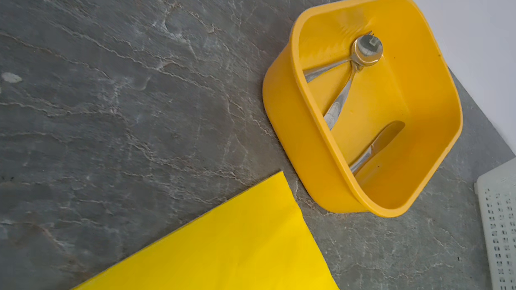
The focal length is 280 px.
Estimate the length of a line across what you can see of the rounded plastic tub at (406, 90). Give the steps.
Actual size ≈ 16.2 cm
Opposite edges: (319, 6), (409, 207)
Apparent size = √((409 - 319)² + (207 - 6)²) = 220 px
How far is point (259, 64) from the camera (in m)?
0.255
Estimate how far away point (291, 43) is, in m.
0.190
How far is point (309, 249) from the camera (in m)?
0.241
